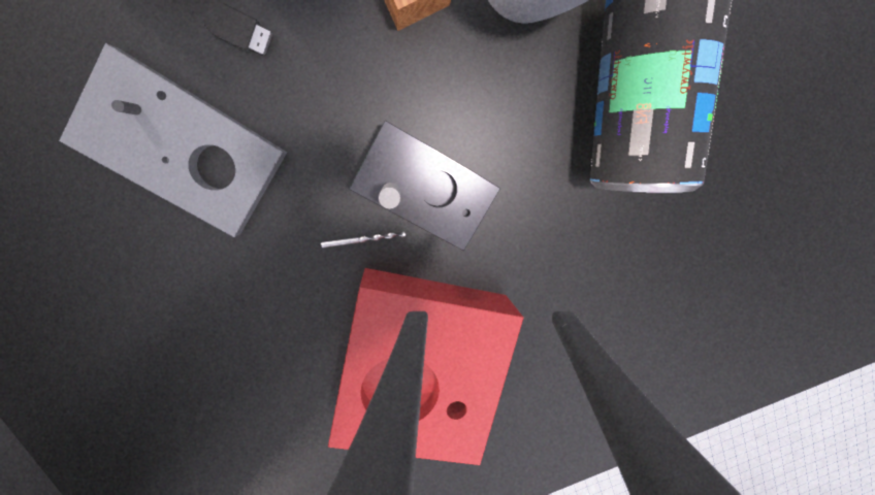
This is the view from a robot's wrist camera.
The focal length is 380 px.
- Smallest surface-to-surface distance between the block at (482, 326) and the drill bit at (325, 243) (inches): 0.8
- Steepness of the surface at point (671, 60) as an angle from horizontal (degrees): 22
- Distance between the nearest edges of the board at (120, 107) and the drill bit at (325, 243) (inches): 2.0
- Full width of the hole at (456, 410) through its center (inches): 0.6
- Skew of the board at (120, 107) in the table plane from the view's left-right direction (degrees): 33
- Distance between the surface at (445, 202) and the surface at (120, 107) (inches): 7.7
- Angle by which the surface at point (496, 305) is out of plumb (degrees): 0
